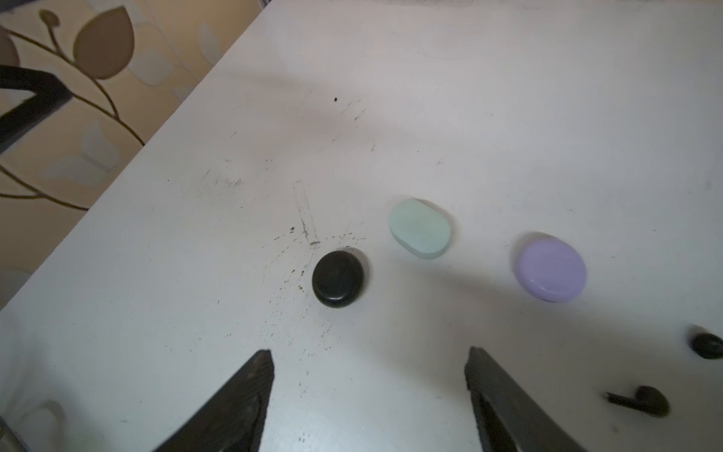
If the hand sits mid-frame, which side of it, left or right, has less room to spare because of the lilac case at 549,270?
Right.
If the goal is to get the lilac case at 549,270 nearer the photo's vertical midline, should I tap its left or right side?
Right.
